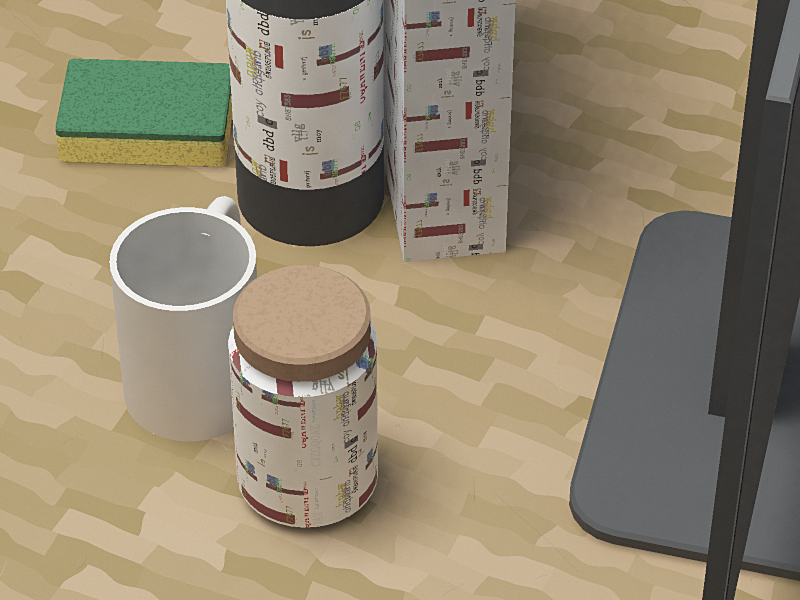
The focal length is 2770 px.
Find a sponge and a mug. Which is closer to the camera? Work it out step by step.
Sponge: at (145, 112), depth ≈ 144.4 cm
Mug: at (180, 340), depth ≈ 126.8 cm
Compare the depths: 126.8 < 144.4
Answer: mug
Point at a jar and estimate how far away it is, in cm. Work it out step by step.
Pixel: (304, 396)
Edges: (302, 265), (305, 526)
Size in pixels = √((305 − 302)² + (526 − 265)²) = 261 px
Actual size ≈ 12.4 cm
Depth = focal length × actual size ÷ size in pixels = 2770 × 12.4 ÷ 261 = 131.6 cm
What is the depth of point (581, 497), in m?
1.281
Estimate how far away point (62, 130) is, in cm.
143.5
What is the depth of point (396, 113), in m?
1.364
